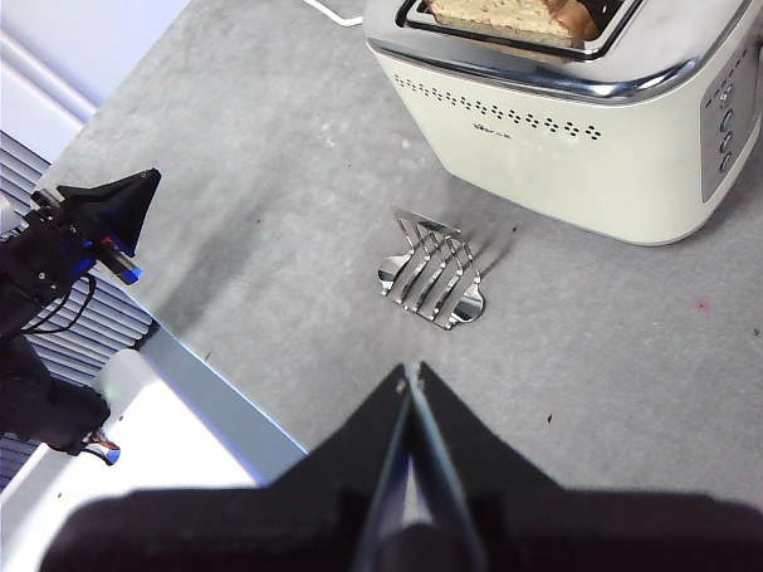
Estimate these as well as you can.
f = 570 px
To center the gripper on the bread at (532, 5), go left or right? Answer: right
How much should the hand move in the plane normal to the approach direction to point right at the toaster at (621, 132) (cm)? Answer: right: 12 / up: 3
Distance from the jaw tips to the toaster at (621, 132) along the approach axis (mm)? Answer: 218
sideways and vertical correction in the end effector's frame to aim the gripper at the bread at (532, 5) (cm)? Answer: right: 7 / up: 9
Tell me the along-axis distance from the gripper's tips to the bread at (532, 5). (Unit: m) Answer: 0.24
